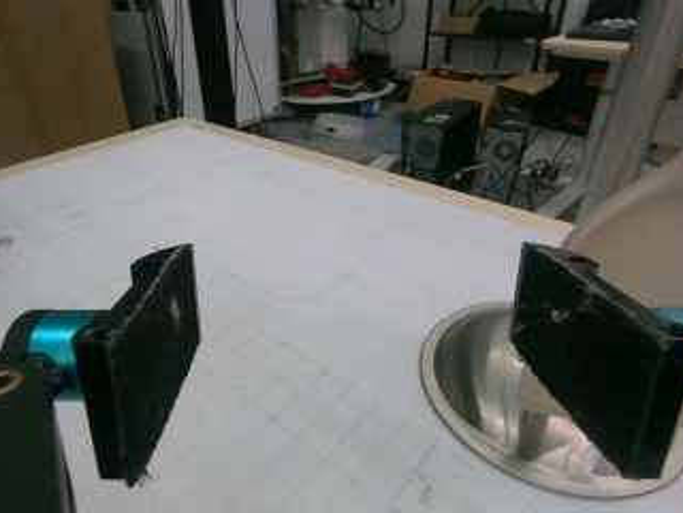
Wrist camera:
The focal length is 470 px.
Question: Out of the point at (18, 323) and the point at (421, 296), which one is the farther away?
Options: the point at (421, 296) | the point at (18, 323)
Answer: the point at (421, 296)

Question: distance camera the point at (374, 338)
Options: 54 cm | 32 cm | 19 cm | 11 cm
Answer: 32 cm

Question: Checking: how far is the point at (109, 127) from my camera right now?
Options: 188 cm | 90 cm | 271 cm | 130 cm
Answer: 188 cm

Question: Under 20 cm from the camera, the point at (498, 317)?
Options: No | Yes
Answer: No

